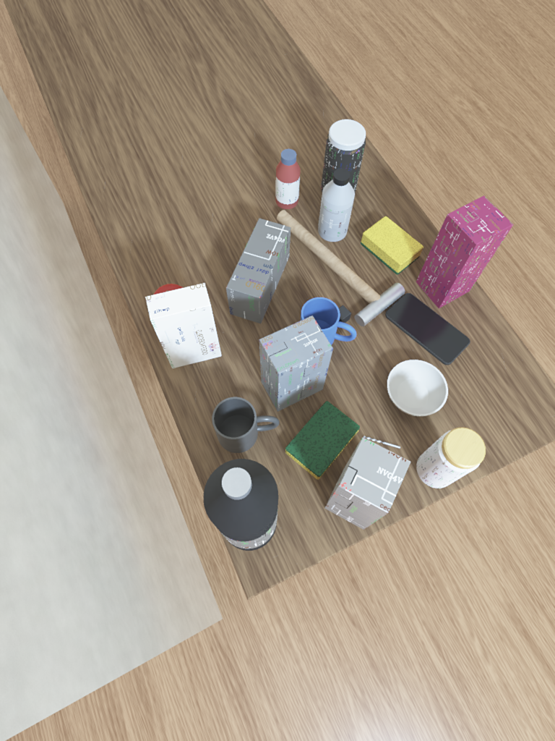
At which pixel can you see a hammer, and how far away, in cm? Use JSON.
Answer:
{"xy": [345, 273], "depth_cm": 95.6}

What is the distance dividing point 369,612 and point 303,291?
106.0cm

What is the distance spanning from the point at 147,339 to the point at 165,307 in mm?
195

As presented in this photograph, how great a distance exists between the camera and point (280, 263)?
3.037 ft

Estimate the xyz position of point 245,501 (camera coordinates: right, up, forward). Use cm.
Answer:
(-3.4, -13.8, 52.1)

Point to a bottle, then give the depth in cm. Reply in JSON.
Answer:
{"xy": [336, 207], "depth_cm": 92.6}

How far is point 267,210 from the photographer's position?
1049 mm

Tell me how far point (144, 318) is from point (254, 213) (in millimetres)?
329

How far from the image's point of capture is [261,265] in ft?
2.887

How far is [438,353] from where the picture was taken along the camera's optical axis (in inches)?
35.58

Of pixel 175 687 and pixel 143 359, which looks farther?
pixel 143 359

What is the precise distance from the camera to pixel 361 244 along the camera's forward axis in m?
1.011

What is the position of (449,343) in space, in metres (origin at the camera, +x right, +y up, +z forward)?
(0.319, 0.050, 0.912)

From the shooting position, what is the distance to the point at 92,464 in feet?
2.371

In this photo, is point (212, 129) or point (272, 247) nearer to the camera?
point (272, 247)

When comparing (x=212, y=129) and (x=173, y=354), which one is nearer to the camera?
(x=173, y=354)

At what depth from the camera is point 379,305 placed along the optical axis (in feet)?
3.032

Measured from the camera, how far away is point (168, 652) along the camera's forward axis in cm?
144.5

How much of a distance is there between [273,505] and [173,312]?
1.097 ft
